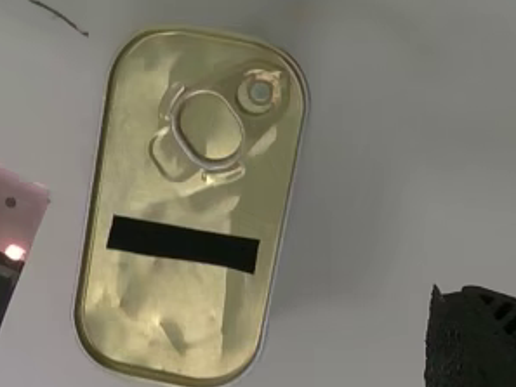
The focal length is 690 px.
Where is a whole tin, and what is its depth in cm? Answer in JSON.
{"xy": [191, 209], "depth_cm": 20.3}
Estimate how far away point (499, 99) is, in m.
0.234
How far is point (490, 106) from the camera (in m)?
0.235
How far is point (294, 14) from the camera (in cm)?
23.2
